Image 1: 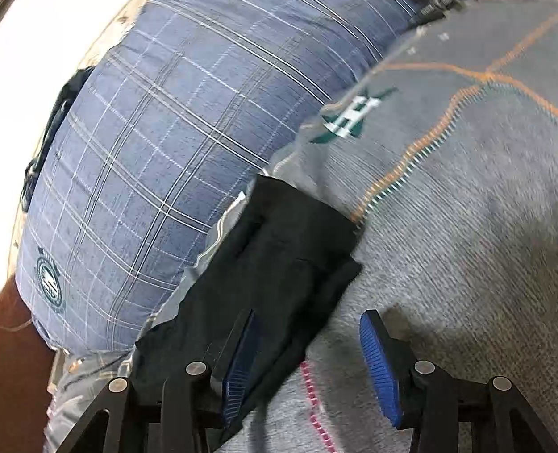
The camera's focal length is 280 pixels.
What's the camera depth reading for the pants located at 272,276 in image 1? Somewhere near 7.1 inches.
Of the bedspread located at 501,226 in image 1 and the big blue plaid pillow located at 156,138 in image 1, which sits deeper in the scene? The big blue plaid pillow lies farther out.
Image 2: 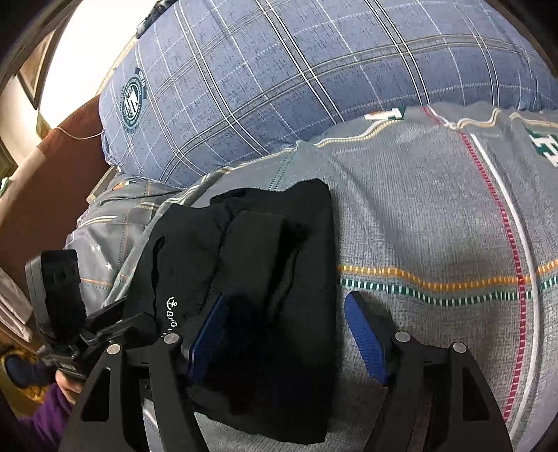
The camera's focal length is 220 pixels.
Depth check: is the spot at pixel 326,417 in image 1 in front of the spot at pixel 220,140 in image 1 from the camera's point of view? Yep
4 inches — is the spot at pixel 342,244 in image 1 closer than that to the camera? Nope
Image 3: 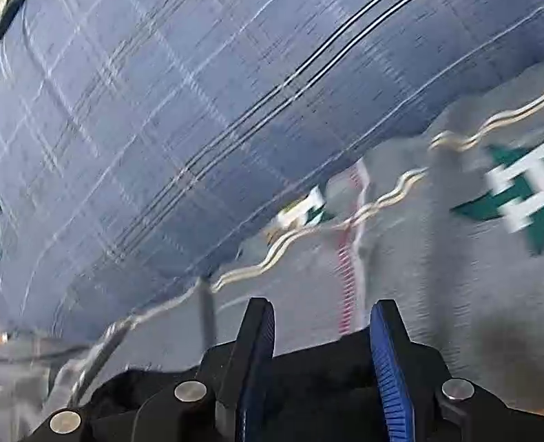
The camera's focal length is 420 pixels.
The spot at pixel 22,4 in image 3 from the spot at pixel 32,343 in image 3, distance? 21.6 inches or so.
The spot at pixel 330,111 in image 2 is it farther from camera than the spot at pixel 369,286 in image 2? Yep
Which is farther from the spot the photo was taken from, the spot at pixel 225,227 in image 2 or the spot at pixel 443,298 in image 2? The spot at pixel 225,227 in image 2 is more distant.
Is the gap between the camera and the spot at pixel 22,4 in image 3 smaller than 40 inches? Yep
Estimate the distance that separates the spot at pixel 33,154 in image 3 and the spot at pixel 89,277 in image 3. Approximately 7.5 inches.
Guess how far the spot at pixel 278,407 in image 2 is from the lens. Roughly 3.5 inches from the viewpoint.
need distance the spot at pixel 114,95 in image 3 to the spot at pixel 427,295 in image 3 Straight line: 15.9 inches.
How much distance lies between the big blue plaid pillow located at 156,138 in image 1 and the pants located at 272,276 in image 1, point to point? Best guess: 15.2 inches.
